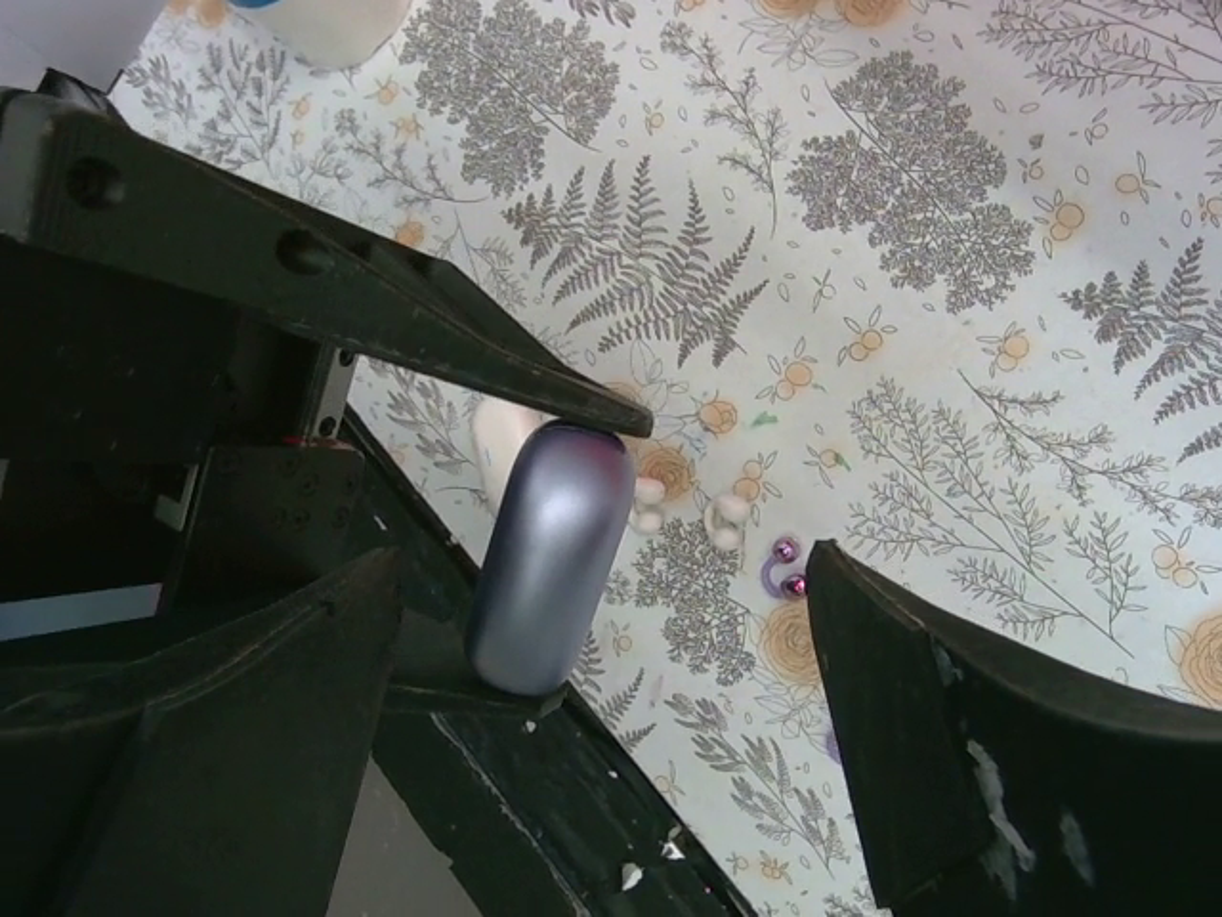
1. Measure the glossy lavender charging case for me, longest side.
0.061 meters
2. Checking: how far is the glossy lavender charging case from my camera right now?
0.157 meters
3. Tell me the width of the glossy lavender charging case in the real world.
0.027 meters
